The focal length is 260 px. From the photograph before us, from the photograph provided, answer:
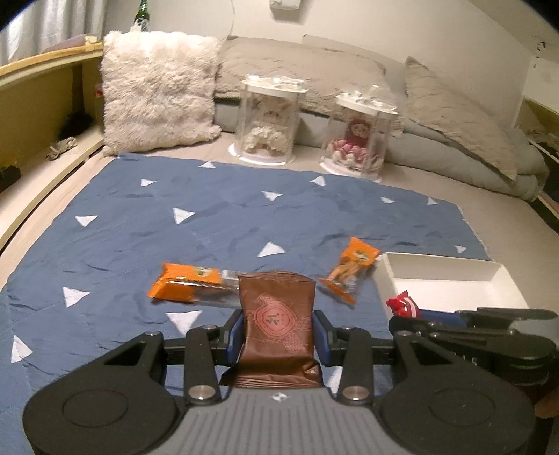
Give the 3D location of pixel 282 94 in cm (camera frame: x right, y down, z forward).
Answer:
(0.9, -40.8, 57.3)

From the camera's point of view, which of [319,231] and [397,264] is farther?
[319,231]

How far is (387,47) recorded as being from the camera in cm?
85.1

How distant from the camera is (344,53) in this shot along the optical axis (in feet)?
2.81

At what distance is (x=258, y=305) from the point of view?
0.14 metres

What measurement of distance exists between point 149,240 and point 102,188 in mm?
200

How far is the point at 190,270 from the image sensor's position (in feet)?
1.03

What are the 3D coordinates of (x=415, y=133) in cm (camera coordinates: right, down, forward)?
(53.3, -47.8, 83.9)

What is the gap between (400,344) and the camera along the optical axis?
0.283 feet

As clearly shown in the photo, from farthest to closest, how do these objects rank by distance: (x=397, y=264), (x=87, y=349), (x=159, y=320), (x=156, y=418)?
(x=397, y=264) > (x=159, y=320) > (x=87, y=349) > (x=156, y=418)

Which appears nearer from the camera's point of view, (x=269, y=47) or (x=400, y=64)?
(x=269, y=47)

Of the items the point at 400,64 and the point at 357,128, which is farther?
the point at 400,64

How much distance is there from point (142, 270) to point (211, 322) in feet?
0.41

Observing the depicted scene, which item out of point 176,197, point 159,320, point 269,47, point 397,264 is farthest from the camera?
point 269,47

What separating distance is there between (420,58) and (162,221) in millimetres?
1352

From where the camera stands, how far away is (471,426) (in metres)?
0.04

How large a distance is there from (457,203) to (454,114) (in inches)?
17.70

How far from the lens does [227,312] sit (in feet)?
1.02

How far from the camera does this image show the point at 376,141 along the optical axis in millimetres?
648

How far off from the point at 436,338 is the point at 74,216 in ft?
1.70

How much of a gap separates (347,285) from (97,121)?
0.96m

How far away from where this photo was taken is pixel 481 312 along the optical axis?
0.557 feet

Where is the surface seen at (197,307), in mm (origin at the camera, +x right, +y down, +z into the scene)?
(-101, 63, 306)
